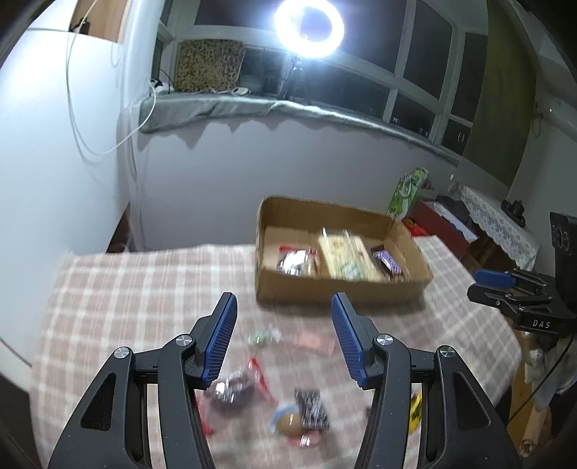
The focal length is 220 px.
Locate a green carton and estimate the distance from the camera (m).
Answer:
(407, 192), 0.884 m

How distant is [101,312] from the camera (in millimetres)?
200

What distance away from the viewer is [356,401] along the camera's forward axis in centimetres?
18.4

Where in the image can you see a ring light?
(308, 26)

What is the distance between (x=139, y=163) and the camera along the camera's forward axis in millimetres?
556

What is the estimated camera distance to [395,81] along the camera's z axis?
1.256 meters

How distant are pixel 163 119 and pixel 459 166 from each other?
138.0 centimetres

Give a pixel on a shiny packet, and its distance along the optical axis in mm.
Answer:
(296,261), 289 mm

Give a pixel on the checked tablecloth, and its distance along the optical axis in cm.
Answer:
[126,288], 23.8 cm

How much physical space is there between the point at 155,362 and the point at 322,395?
0.192m

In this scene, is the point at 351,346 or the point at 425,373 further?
the point at 351,346

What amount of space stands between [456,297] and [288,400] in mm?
371

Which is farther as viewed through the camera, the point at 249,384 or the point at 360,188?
the point at 360,188

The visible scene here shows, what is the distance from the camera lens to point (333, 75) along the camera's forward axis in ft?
3.872

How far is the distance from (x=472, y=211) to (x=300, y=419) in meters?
1.387

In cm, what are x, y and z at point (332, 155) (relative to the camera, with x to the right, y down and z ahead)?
(17.3, -30.3, 74.6)

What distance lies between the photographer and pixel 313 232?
0.403 meters

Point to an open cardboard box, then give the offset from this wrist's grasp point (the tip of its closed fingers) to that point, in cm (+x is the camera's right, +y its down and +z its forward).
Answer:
[324, 290], offset (4.8, 2.5, 12.6)

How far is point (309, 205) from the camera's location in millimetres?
376

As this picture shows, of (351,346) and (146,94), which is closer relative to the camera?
(351,346)

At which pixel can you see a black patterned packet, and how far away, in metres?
[311,407], 0.165 metres

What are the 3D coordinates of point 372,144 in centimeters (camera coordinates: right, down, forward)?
(34.0, -36.9, 75.8)

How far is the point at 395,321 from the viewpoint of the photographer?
0.279 meters
